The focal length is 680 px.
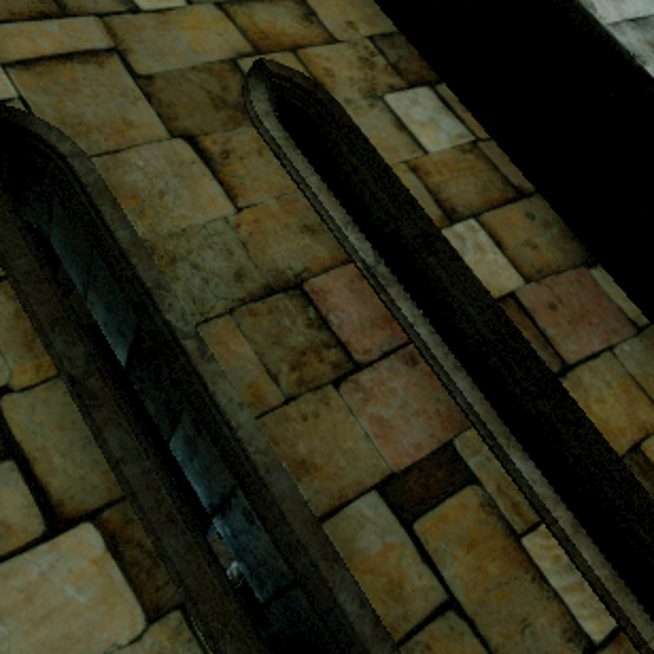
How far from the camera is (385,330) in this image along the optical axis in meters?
2.11

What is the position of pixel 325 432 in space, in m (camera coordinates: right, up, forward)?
(-0.01, -0.29, 1.84)

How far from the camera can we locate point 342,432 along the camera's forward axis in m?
1.86

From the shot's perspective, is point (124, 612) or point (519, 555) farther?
point (519, 555)

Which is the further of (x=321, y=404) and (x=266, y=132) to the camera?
(x=266, y=132)

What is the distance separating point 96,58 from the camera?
2268 mm

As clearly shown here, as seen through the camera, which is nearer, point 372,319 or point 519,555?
point 519,555

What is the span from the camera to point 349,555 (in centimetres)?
167

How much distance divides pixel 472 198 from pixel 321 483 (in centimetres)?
135

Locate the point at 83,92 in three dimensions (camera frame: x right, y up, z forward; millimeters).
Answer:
(-786, 746, 2164)

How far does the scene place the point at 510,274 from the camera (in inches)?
96.9

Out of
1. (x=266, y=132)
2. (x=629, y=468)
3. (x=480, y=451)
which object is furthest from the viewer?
(x=266, y=132)

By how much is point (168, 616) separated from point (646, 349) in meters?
1.91

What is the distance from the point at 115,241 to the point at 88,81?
67 centimetres

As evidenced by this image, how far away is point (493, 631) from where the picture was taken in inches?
67.4

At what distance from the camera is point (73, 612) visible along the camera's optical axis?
136 cm

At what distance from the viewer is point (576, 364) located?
235 centimetres

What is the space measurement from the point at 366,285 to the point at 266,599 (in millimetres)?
991

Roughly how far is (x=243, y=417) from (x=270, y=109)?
1.20 m

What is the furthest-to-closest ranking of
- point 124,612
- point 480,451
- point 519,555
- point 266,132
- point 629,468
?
point 266,132
point 629,468
point 480,451
point 519,555
point 124,612

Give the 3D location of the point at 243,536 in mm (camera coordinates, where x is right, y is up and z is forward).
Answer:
(-226, -557, 1752)

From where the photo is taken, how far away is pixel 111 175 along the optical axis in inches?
79.8

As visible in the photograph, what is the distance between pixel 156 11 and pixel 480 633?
7.59 ft
